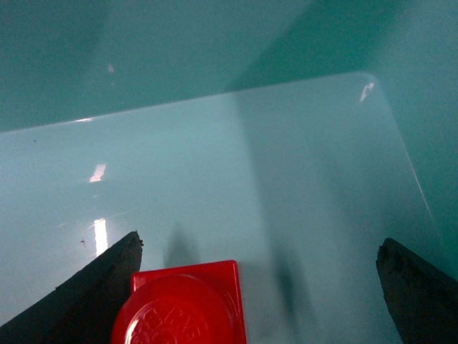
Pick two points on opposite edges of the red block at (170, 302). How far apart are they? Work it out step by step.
True span ~ 2.9 cm
Edges: (126, 302), (241, 302)
Apparent span = 241 - 126 = 115 px
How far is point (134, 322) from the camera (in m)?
0.068
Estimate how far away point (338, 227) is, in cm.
12.0
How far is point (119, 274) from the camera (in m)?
0.083
